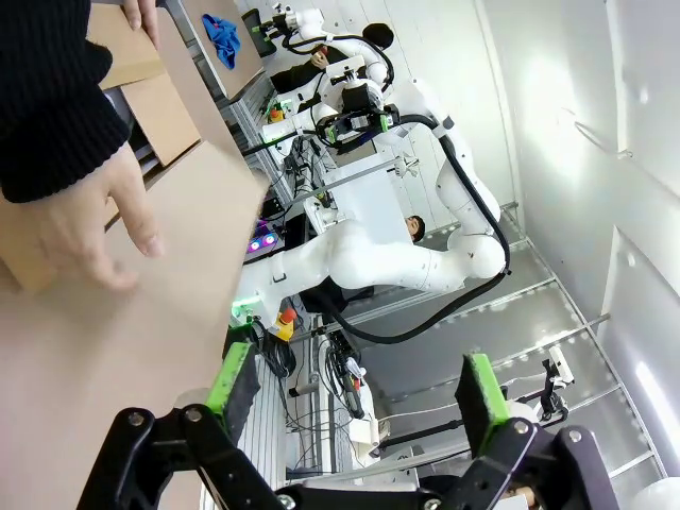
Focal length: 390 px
The range from the camera to pixel x=343, y=435 is 42.5 inches.
Straight-line distance, pixel x=167, y=249 to pixel x=372, y=99: 18.4 inches.
Comparing how far pixel x=372, y=99 and pixel x=167, y=249 are from the camera, the farther is pixel x=372, y=99.
Relative to the camera, pixel x=466, y=392 sits at a depth of 5.1 inches.
The Euclidean distance from pixel x=502, y=334 to pixel x=466, y=392 measures 120.0 inches.
